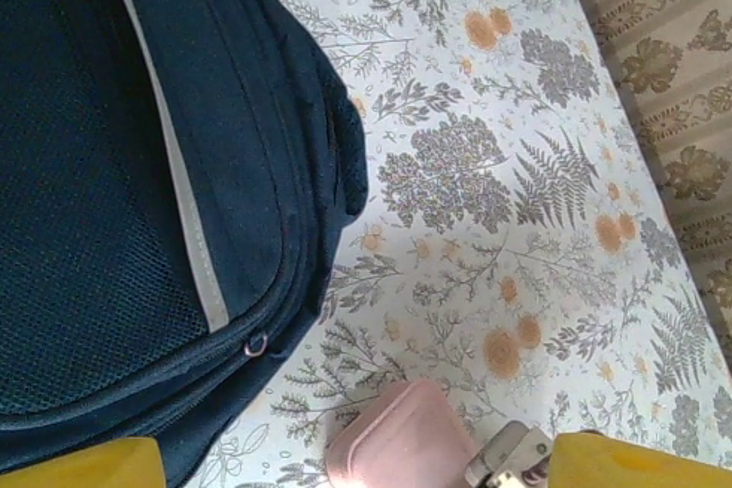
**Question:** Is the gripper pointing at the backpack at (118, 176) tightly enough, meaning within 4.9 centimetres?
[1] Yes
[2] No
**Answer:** [2]

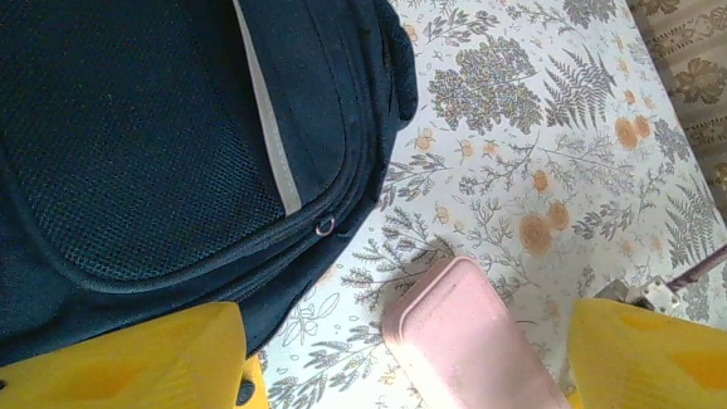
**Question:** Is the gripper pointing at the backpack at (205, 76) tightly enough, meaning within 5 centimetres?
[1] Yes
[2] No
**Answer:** [2]

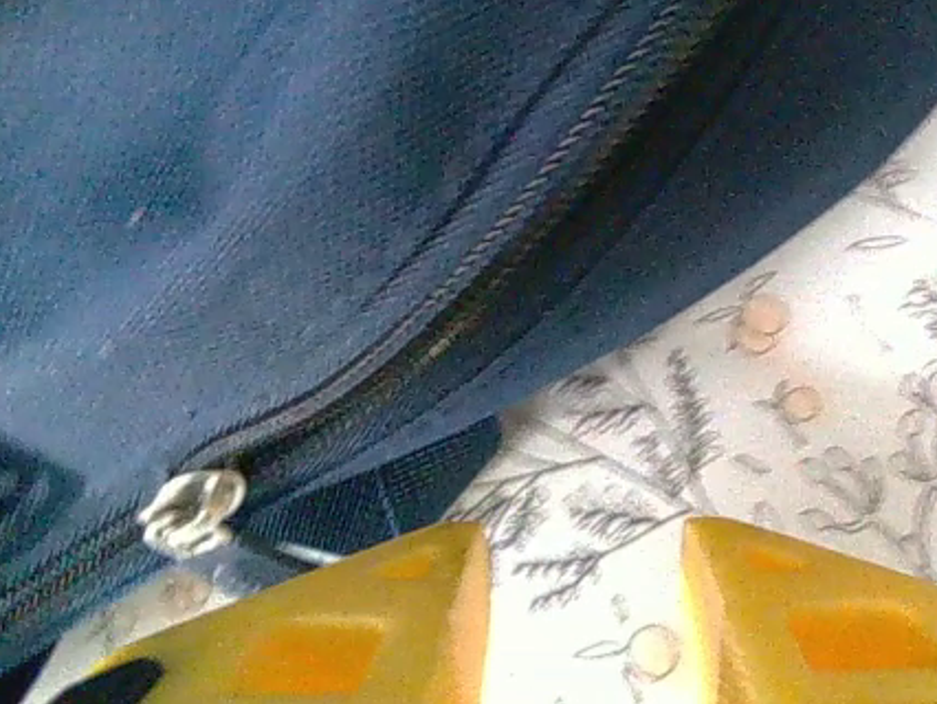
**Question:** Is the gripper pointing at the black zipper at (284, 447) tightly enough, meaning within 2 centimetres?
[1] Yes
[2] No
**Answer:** [2]

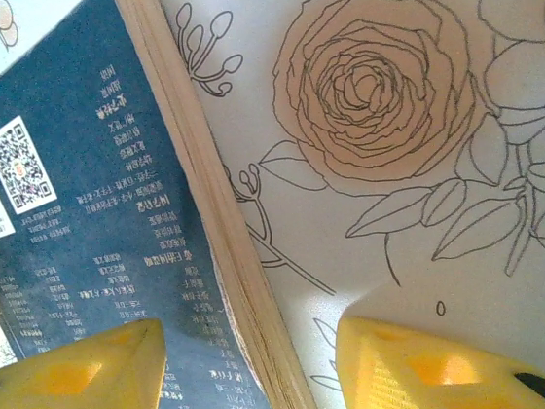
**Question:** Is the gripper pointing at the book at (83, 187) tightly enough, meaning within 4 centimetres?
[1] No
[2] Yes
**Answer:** [1]

